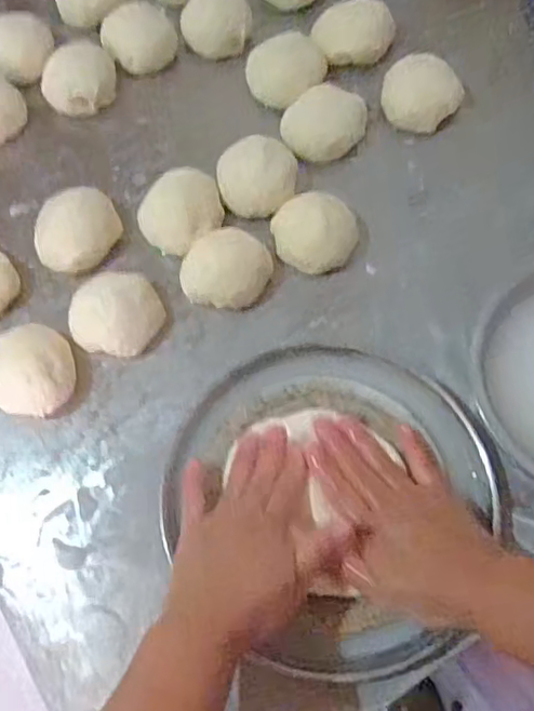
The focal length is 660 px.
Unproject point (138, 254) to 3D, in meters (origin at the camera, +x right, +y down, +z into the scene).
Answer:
(-0.113, -0.089, 0.580)

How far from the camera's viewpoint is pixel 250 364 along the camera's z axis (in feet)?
1.725

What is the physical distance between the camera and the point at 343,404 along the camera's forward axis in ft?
1.659

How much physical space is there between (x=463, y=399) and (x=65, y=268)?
0.344 meters

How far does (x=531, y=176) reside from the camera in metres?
0.607

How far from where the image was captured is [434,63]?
1.957ft

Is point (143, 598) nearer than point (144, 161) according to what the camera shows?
Yes

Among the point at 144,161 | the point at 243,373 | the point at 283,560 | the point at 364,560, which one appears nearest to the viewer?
the point at 283,560

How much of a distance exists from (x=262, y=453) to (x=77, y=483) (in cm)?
14.6

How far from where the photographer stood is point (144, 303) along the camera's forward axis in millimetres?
529

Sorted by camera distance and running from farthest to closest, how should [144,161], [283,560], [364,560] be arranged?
1. [144,161]
2. [364,560]
3. [283,560]

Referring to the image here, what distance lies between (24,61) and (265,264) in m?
0.317

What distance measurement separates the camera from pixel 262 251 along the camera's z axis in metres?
0.556

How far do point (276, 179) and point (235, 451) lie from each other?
0.237 meters

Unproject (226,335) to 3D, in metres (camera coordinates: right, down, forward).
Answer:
(-0.035, -0.017, 0.560)

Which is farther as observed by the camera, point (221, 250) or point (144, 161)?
point (144, 161)

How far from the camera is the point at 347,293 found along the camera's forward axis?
561 mm

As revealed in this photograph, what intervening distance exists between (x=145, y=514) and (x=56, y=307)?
0.196 metres

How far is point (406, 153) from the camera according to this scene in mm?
613

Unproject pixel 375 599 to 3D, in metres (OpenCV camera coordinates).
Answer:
(0.075, 0.168, 0.450)

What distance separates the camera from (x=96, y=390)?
530 mm

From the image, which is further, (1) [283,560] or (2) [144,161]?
(2) [144,161]
